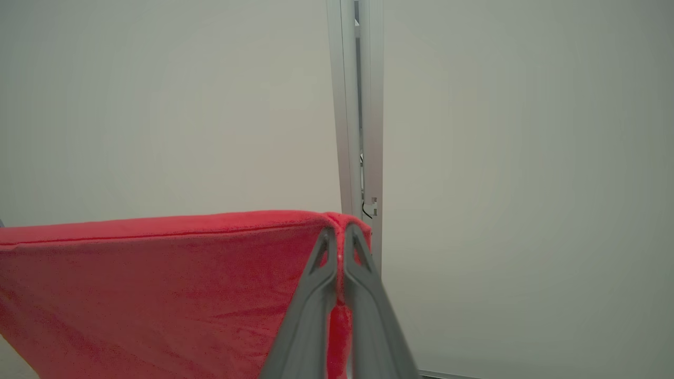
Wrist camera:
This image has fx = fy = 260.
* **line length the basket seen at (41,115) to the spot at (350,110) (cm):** not in frame
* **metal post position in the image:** (355,106)
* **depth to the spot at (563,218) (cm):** 32
